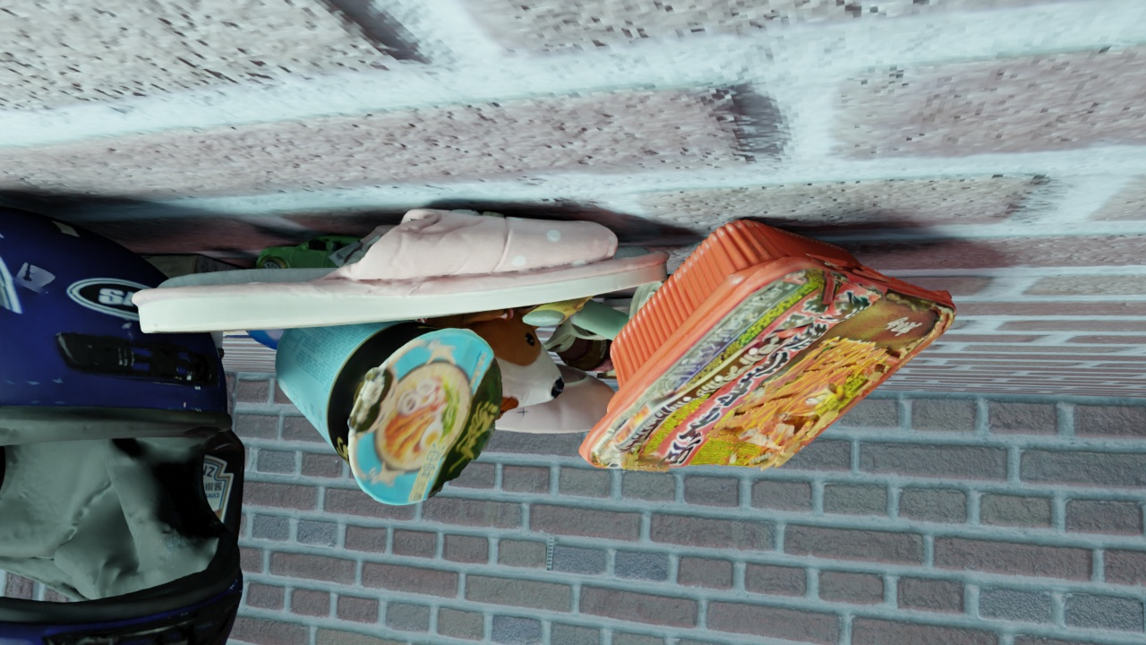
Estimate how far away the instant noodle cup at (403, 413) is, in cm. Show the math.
Opposite edges: (277, 383), (502, 383)
Actual size ≈ 14.1 cm
Size in the image = 502 − 277 = 225 px
Focal length ≈ 820 px
Distance = focal length × actual size ÷ size in the image = 820 × 14.1 ÷ 225 = 51.4 cm
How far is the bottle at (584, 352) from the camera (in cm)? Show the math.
Opposite edges: (556, 353), (610, 358)
Actual size ≈ 6.0 cm
Size in the image = √((610 − 556)² + (358 − 353)²) = 54 px
Distance = focal length × actual size ÷ size in the image = 820 × 6.0 ÷ 54 = 91.1 cm
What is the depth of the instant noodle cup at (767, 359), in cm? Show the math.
Opposite edges: (594, 466), (853, 257)
Actual size ≈ 18.6 cm
Size in the image = √((853 − 594)² + (466 − 257)²) = 333 px
Distance = focal length × actual size ÷ size in the image = 820 × 18.6 ÷ 333 = 45.8 cm
